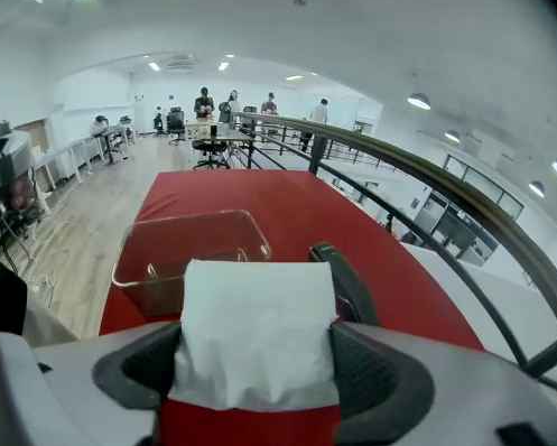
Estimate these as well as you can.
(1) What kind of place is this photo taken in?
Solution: It is a large, open indoor room with white walls, desks and a railing along one side.
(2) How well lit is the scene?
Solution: The room is brightly lit, with several ceiling lights switched on.
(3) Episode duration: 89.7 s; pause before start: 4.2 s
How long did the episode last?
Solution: The episode lasted 89.7 s.
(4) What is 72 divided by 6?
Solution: 12
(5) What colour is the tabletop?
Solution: Red
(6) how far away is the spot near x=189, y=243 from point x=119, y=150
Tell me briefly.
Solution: The distance is about 6.002m.
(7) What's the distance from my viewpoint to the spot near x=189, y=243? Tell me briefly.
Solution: That's 0.294m.
